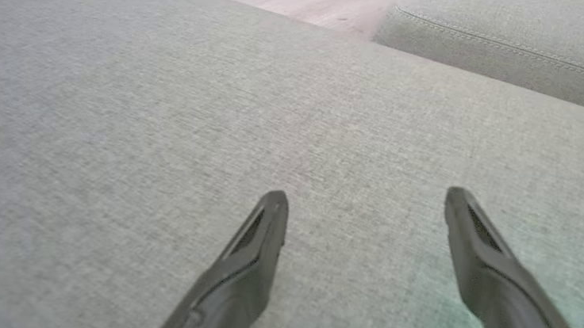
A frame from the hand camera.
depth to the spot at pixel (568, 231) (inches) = 4.7
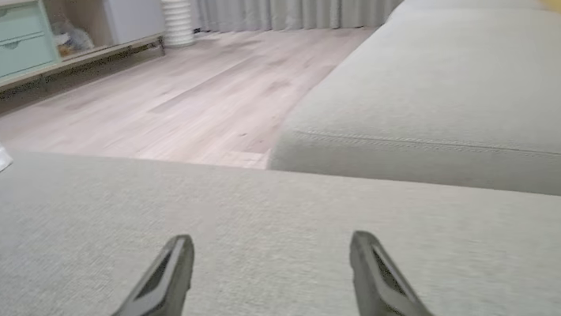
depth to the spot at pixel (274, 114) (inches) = 65.4
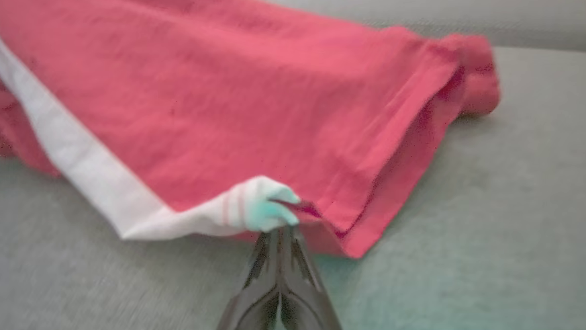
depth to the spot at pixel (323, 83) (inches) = 5.9
